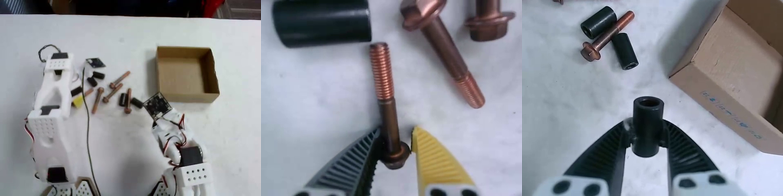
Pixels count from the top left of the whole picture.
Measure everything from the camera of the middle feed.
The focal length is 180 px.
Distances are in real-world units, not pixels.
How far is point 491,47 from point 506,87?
0.031 m

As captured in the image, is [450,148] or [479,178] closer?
[450,148]

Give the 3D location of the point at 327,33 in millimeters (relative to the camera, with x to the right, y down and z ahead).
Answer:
(-25, -25, 72)

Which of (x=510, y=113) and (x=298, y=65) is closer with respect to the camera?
(x=298, y=65)

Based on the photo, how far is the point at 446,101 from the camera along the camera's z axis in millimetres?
114

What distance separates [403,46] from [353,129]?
0.189 ft

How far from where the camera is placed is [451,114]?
0.120 metres

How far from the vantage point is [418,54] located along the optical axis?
0.096 m

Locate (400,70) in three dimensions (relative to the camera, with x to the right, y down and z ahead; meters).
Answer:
(0.004, -0.015, 0.099)

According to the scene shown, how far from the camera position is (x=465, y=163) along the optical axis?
0.480ft

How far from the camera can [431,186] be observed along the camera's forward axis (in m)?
0.079

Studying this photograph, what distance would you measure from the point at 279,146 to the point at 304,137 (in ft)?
0.053

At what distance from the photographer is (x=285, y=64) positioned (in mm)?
87

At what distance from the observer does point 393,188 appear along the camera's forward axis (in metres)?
0.149

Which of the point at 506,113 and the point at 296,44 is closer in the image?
the point at 296,44

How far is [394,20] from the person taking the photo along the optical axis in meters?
0.085

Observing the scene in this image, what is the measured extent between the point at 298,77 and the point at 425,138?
7.7 cm
